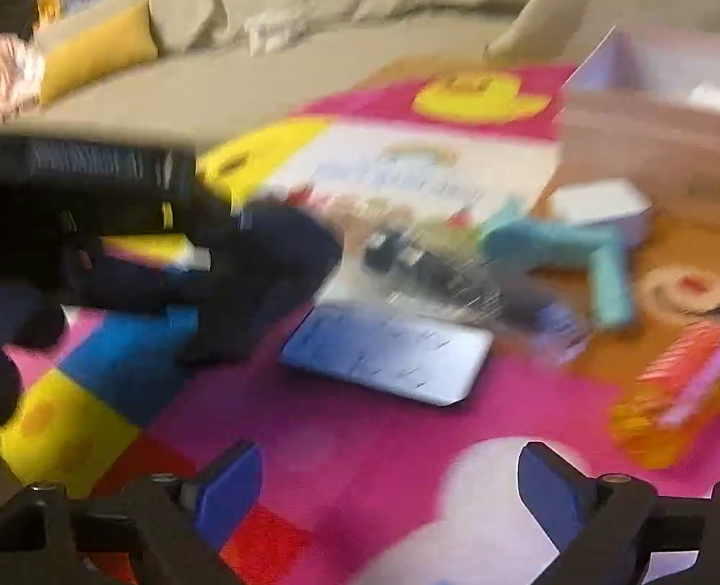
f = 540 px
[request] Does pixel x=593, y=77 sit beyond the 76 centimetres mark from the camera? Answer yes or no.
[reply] No.
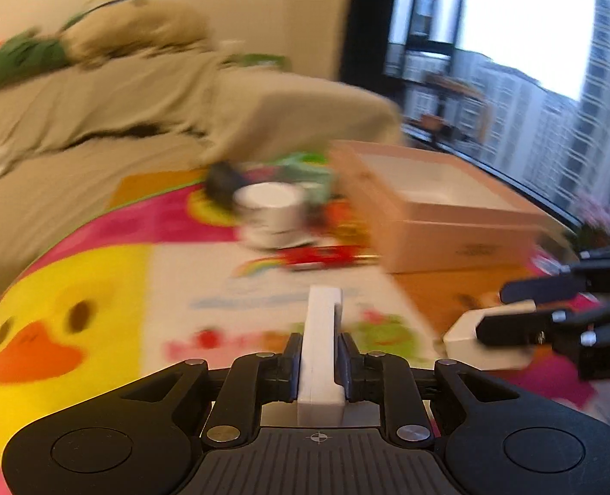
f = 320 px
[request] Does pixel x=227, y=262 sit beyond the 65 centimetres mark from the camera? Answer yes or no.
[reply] No.
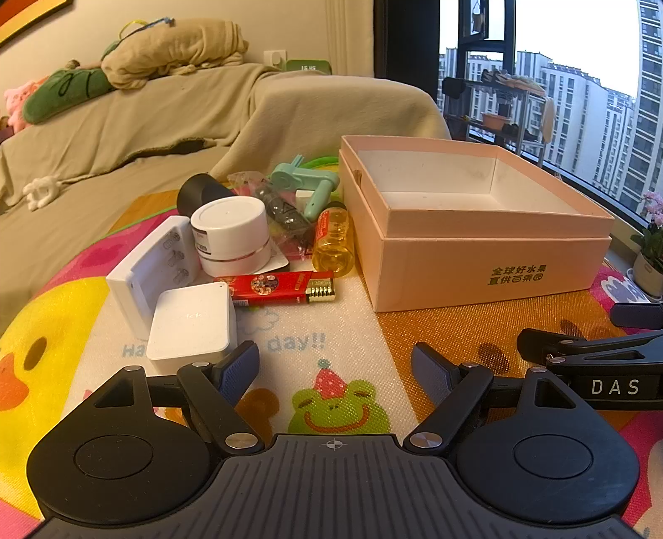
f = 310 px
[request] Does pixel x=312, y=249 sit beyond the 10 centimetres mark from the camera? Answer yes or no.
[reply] Yes.
